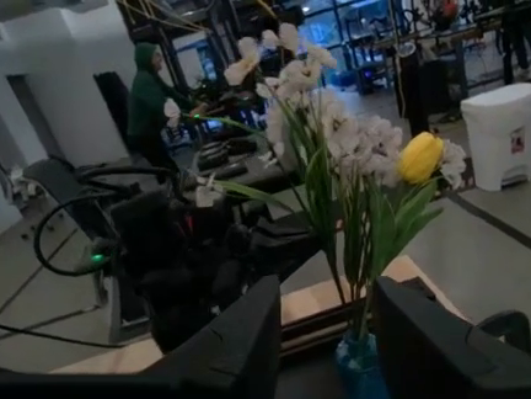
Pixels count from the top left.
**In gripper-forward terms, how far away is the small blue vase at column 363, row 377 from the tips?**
26.3 centimetres

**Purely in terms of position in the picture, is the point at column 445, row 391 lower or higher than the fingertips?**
Lower

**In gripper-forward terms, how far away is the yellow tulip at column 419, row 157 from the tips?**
27.0 centimetres

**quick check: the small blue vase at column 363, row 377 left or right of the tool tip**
Right

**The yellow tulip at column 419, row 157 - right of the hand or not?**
Yes

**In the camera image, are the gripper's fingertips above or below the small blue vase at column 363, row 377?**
Above

